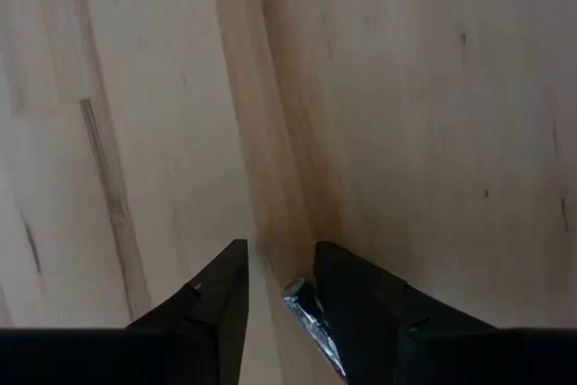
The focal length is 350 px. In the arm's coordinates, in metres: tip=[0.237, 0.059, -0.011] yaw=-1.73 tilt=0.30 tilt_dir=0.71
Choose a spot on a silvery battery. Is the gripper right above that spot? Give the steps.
Silvery battery: pixel (305, 313)
Going straight down, the gripper lands at: (283, 255)
Offset right in the image ≈ 0.008 m
Offset up in the image ≈ -0.015 m
Image right, in the arm's axes = (cos(yaw), sin(yaw)) = (cos(-1.73), sin(-1.73)) = (-0.159, -0.987)
Image up, in the arm's axes = (-sin(yaw), cos(yaw)) = (0.987, -0.159)
Move = offset right × image right + offset up × image up = 0.008 × (-0.159, -0.987) + (-0.015) × (0.987, -0.159) = (-0.016, -0.006) m
Target = tip + move = (0.237, 0.059) + (-0.016, -0.006) = (0.221, 0.053) m
Distance to move = √((-0.016)² + (-0.006)²) = 0.017 m
Lined up (within 0.02 m)? 0.017 < 0.02, so yes
